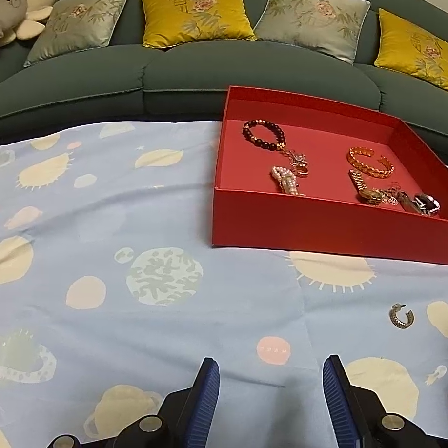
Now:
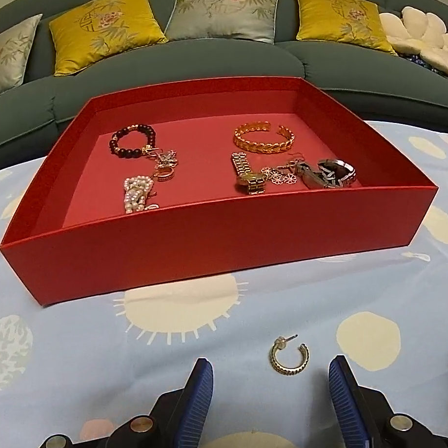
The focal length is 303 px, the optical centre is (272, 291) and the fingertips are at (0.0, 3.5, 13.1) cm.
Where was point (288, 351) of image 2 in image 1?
[401, 313]
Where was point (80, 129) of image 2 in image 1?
[228, 112]
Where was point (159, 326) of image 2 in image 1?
[325, 279]
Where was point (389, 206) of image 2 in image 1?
out of view
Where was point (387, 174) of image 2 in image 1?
out of view
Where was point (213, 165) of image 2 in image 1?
[334, 173]
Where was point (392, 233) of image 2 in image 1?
out of view
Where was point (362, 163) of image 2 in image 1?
[444, 201]
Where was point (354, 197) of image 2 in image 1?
[438, 226]
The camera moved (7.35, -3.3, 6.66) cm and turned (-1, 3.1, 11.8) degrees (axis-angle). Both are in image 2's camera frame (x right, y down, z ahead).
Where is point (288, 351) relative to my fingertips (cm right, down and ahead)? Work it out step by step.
In image 1: (401, 313)
Lens distortion: too large to triangulate
Depth by eye ≈ 13.8 cm
Right of the camera = (x - centre x) × depth / focal length = (288 - 272) × 13.8 / 303 = 0.7 cm
Down from the camera = (y - centre y) × depth / focal length = (351 - 291) × 13.8 / 303 = 2.7 cm
From the fingertips = (right, down, depth) - fingertips = (0.7, 2.7, 13.8) - (0.0, 3.5, 13.1) = (0.7, -0.8, 0.7) cm
If I closed now, would that point be between the fingertips? maybe
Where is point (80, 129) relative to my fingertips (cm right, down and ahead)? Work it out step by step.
In image 1: (228, 112)
Lens distortion: too large to triangulate
Depth by eye ≈ 20.7 cm
Right of the camera ≈ -17.5 cm
Down from the camera ≈ -14.8 cm
From the fingertips = (right, down, depth) - fingertips = (-17.5, -14.8, 20.7) - (0.0, 3.5, 13.1) = (-17.5, -18.3, 7.6) cm
If I closed now, would that point be between the fingertips? no
